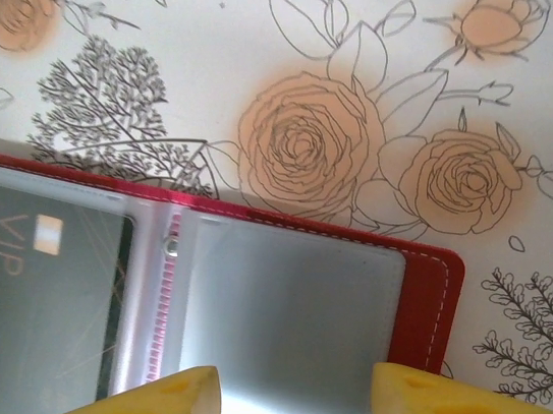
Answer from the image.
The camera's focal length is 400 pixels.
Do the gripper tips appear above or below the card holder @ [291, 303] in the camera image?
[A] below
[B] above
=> [A] below
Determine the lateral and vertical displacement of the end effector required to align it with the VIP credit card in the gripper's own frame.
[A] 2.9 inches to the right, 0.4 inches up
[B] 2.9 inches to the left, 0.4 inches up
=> [B] 2.9 inches to the left, 0.4 inches up
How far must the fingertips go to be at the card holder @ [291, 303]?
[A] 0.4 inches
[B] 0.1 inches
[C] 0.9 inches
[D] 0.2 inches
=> [C] 0.9 inches
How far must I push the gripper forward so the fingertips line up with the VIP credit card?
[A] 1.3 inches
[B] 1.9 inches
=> [A] 1.3 inches
